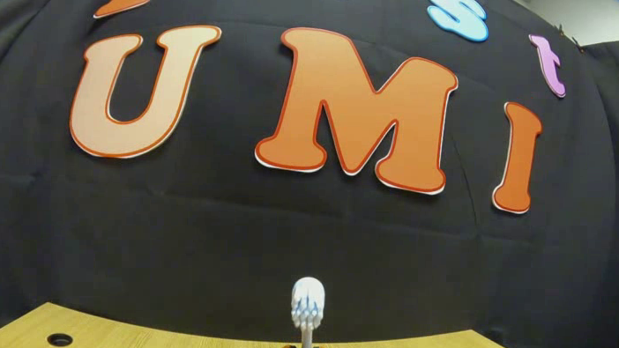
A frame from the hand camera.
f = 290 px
how far away is point (302,79) from the camera in this shot
Use centimetres. Just the number.
Answer: 50.3
how far away is the white toothbrush located at (308,305) from the camera in this shot
Use centimetres. Just the number.
Answer: 11.8
how far away is point (180,136) from the camera in this shot
Use centimetres. Just the number.
Answer: 46.0
